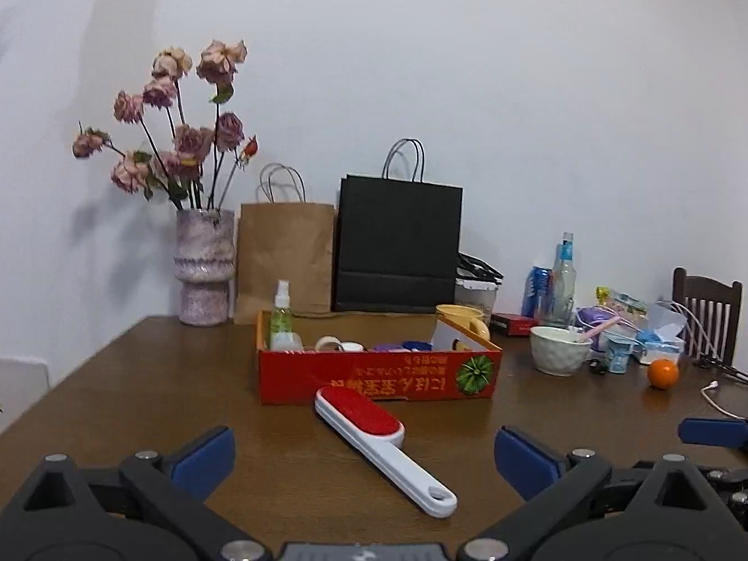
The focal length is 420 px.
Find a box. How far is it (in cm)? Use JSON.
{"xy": [462, 364], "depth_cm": 54.9}
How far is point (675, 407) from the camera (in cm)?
56.0
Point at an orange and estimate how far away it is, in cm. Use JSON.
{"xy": [664, 374], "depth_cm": 62.7}
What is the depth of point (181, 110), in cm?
79.8
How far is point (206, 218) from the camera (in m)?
0.765
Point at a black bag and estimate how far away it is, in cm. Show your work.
Pixel: (397, 233)
Endpoints: (337, 222), (459, 230)
Apparent size = √((459 − 337)² + (230 − 222)²) = 122 px
Actual size ≈ 26.0 cm
Depth = focal length × actual size / apparent size = 420 × 26.0 / 122 = 89.5 cm
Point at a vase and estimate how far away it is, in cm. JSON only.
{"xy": [205, 233], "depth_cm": 77.1}
